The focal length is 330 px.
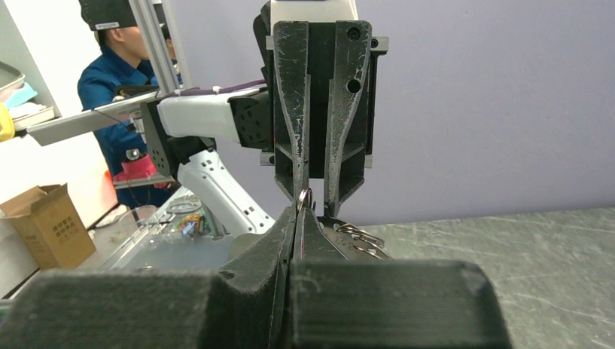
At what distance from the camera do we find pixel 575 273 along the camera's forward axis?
519 millimetres

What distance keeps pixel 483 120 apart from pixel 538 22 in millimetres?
189

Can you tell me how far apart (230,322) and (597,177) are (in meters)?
0.875

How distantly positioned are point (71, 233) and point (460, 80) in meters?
2.797

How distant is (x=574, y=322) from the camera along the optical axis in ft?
1.452

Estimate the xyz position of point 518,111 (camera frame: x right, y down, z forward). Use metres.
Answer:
(0.416, -0.123, 0.632)

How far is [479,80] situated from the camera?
24.32 inches

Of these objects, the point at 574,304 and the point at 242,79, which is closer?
the point at 574,304

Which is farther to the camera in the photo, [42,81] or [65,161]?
[65,161]

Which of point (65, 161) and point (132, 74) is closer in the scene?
point (132, 74)

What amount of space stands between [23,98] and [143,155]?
1995mm

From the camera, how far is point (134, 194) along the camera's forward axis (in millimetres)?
1373

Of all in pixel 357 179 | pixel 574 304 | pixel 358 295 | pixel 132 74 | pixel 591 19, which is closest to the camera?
pixel 358 295

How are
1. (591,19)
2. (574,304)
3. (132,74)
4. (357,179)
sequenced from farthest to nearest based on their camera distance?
(132,74)
(591,19)
(574,304)
(357,179)

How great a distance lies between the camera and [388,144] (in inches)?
27.39

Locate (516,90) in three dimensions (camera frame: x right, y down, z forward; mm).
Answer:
(402, -161, 617)

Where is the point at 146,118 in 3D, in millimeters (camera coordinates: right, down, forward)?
(-239, -83, 487)

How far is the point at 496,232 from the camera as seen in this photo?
0.646 meters

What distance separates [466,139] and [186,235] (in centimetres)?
70.0

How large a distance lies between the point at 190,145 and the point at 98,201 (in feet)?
9.859

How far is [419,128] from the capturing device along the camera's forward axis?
2.207 feet

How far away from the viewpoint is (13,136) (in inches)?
92.67

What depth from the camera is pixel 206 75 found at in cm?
69.8
